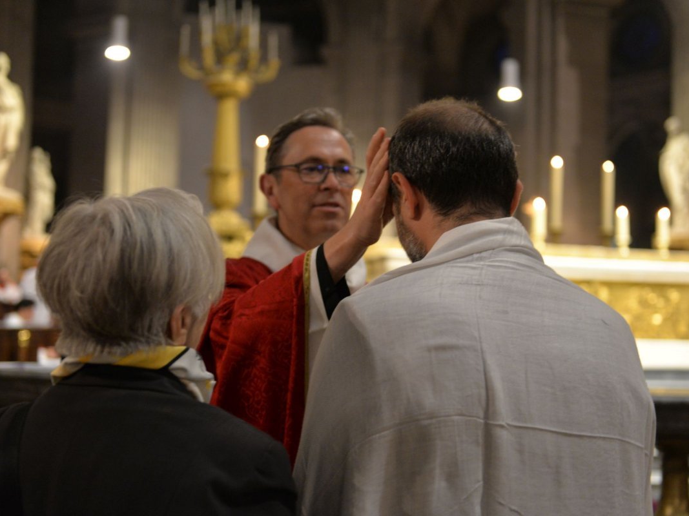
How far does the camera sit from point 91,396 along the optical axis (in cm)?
137

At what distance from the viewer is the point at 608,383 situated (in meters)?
1.46

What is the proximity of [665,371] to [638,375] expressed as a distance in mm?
4406

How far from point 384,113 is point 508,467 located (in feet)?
57.0

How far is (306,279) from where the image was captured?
207 cm

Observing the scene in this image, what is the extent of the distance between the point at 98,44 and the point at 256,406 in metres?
17.5

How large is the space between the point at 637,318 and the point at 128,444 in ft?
17.3

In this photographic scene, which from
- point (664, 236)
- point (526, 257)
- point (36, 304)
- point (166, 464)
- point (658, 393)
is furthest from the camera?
point (36, 304)

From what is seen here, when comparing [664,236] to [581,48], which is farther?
[581,48]

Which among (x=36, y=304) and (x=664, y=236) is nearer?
(x=664, y=236)

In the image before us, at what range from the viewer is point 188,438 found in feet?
4.33

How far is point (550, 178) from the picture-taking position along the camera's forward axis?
1493cm

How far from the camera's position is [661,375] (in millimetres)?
5645

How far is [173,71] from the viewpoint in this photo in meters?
17.4

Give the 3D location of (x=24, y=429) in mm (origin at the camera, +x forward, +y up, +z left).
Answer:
(1386, -252, 469)

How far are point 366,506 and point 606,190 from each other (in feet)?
15.9

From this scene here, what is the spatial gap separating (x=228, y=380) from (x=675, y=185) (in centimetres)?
1286

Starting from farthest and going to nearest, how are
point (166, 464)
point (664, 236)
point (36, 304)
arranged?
point (36, 304)
point (664, 236)
point (166, 464)

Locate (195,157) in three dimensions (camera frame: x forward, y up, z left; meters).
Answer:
(19.26, 2.05, 3.05)

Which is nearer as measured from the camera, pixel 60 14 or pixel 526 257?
pixel 526 257

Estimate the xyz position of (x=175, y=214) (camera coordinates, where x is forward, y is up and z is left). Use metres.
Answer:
(1.46, 0.07, 0.26)

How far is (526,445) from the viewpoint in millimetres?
1396

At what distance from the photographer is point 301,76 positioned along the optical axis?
20028 millimetres
